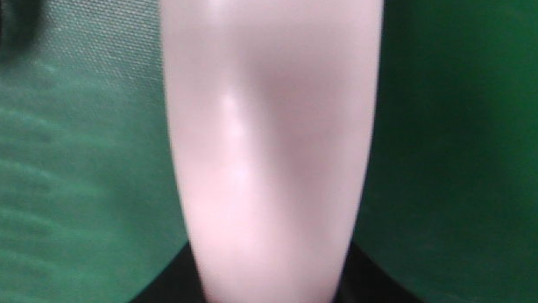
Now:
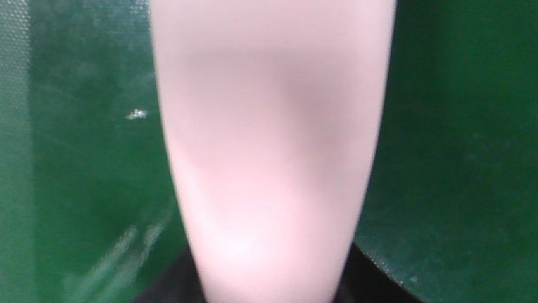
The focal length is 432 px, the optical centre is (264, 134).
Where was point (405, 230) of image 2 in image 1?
[507, 244]
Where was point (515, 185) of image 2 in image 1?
out of view
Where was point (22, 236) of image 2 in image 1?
hidden
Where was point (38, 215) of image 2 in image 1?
hidden
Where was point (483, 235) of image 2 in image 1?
out of view
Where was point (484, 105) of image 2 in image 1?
out of view
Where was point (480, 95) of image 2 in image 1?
out of view
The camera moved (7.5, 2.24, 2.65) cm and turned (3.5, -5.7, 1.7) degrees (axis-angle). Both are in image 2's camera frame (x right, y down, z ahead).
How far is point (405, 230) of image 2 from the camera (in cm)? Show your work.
In image 1: (507, 244)
Lens distortion: small
With the camera's turn undone = (507, 244) rotated by (-3.5, 5.7, -1.7) degrees = (576, 272)
Disparity in x = 576 - 405 = 171 px
Pixels from centre = 576 - 264 = 312 px
Depth = (focal length × move right - pixels from centre × move ahead) / disparity = (432 × 7.5 - 312 × 2.65) / 171 = (3240 - 826.8) / 171 = 2413.2 / 171 = 14.1 cm
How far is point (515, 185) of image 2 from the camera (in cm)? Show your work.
In image 1: out of view, so can't triangulate
Estimated depth ≈ 13.7 cm
